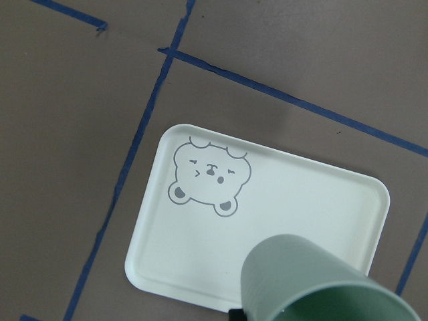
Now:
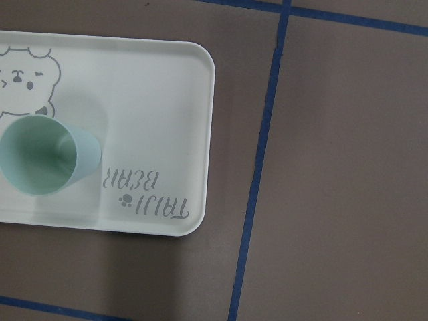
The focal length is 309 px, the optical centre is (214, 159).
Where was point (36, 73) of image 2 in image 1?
[228, 171]
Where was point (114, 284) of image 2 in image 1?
out of view
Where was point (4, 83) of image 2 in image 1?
[197, 173]
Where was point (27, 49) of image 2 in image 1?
[226, 148]
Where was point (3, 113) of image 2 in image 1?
[190, 199]
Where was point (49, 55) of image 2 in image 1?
[244, 157]
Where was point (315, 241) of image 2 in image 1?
out of view
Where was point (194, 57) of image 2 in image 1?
[369, 187]
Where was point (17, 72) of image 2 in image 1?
[212, 166]
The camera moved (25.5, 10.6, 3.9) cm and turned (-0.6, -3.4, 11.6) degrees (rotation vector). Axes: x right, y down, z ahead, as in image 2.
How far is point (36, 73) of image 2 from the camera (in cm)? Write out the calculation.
Match in image 1: (228, 171)
Lens distortion: small
Without the rotation = (228, 171) rotated by (0.6, 3.4, -11.6) degrees = (248, 163)
Parallax in x = 248 - 36 = 212 px
Pixels from centre = 248 - 214 = 34 px
Depth = (focal length * move right - pixels from centre * move ahead) / parallax = (309 * 25.5 - 34 * 3.9) / 212 = (7879.5 - 132.6) / 212 = 7746.9 / 212 = 36.5 cm
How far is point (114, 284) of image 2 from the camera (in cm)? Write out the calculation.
Match in image 1: out of view, so can't triangulate
Depth by eye: about 37.5 cm
